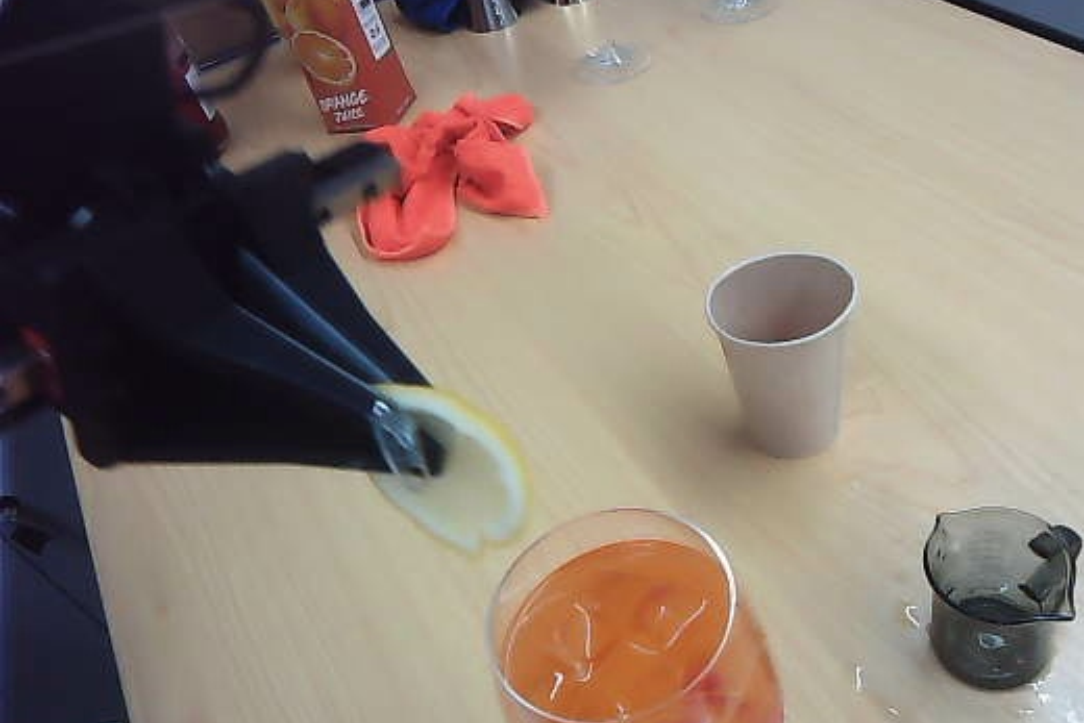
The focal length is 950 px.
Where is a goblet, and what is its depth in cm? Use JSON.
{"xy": [628, 640], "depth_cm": 25.0}
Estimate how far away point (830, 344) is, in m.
0.463
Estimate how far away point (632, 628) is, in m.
0.252
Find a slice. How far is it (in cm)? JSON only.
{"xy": [463, 476], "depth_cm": 22.0}
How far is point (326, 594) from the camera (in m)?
0.515
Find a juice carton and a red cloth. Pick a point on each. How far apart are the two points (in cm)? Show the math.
Juice carton: at (336, 44), depth ≈ 78.9 cm
Red cloth: at (449, 171), depth ≈ 75.9 cm
Offset in the image plane ≈ 15.2 cm
Depth offset = 78.9 − 75.9 = 3.0 cm
Distance = √(offset in the image plane² + depth offset²) = √(15.2² + 3.0²) = 15.5 cm
